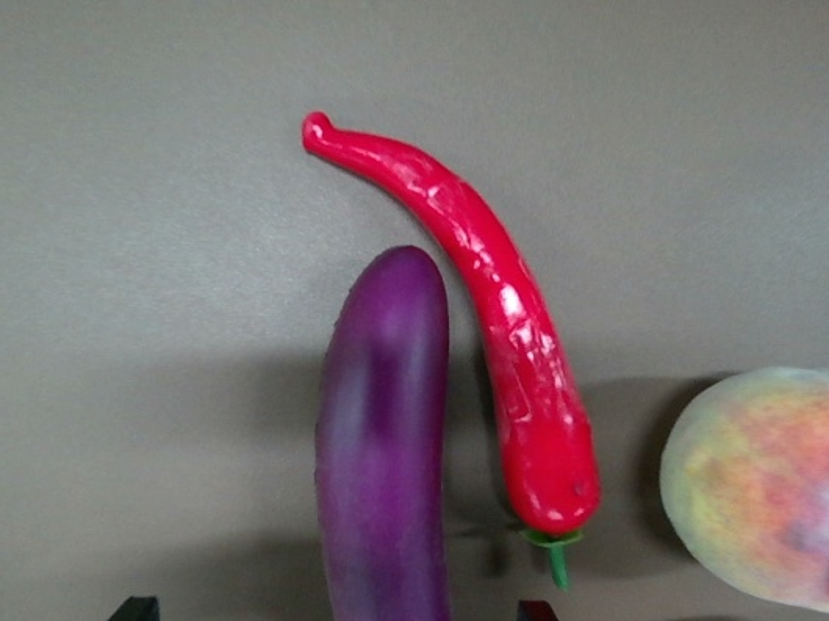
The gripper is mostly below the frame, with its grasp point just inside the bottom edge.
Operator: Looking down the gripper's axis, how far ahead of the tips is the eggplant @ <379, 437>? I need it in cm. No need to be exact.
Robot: 1 centimeter along the approach axis.
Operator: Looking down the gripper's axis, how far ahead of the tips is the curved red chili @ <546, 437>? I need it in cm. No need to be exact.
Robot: 4 centimeters along the approach axis.
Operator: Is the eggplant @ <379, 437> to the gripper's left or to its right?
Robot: Hmm, right.
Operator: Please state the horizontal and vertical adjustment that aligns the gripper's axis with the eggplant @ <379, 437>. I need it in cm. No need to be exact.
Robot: In the gripper frame, pointing the fingers straight at the eggplant @ <379, 437> calls for a shift of 1 centimeter to the right and 5 centimeters up.
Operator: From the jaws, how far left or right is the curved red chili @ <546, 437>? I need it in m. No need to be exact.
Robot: Roughly 0.06 meters to the right for the curved red chili @ <546, 437>.
